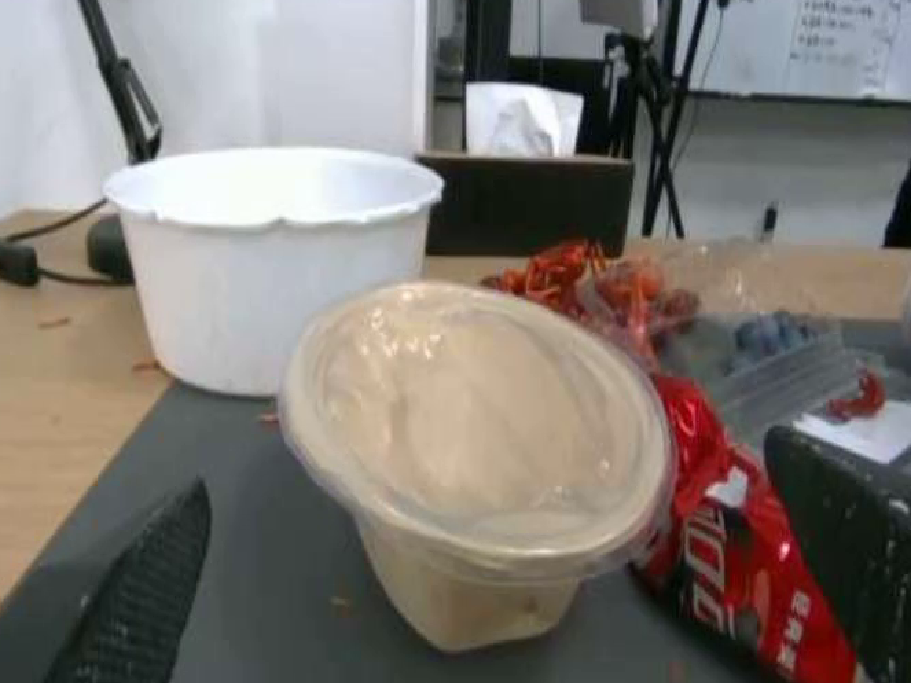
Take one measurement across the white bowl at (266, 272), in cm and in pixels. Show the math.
Real span: about 17.8 cm
Endpoints: (133, 272), (419, 272)
Span in pixels = 419 - 133 = 286 px
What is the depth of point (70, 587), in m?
0.086
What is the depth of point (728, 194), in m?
2.794
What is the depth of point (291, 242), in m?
0.374
